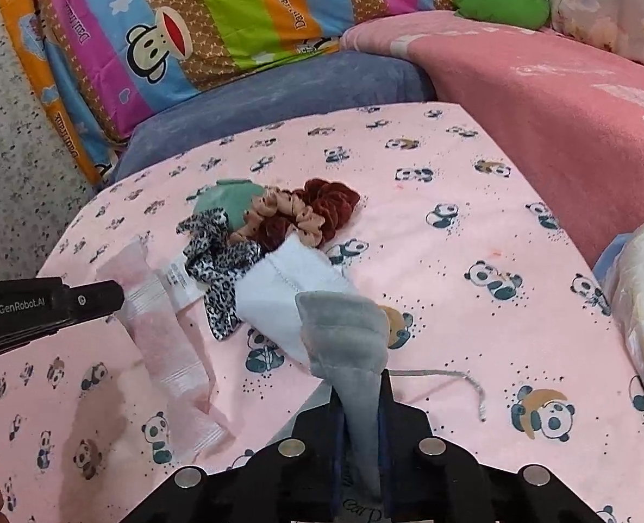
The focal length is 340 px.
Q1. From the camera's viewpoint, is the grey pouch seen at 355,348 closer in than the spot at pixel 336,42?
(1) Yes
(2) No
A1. 1

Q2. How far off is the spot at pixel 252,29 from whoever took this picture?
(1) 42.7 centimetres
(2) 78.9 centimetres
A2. 2

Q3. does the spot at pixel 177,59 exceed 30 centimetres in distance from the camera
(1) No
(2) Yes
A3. 2

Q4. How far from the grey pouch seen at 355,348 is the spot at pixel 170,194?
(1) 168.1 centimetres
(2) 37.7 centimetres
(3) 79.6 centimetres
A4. 2

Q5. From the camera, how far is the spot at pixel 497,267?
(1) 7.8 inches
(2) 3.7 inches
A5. 1

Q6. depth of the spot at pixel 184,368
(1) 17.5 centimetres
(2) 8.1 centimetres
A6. 1

